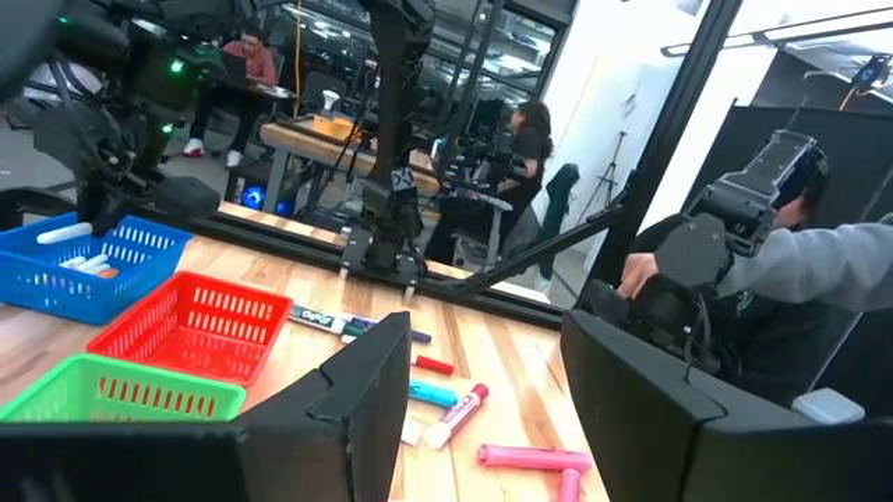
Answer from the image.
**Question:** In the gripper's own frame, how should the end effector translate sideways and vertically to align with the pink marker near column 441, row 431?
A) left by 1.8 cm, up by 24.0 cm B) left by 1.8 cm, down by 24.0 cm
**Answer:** B

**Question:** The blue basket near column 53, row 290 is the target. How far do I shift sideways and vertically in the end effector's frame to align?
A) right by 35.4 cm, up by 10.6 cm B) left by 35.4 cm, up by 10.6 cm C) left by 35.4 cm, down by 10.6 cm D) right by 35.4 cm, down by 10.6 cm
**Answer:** C

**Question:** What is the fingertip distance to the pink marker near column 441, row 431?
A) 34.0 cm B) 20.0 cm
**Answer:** A

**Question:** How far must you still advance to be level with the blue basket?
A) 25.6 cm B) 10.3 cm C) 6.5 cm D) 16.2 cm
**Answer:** A

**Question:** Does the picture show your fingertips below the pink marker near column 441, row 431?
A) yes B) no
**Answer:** B

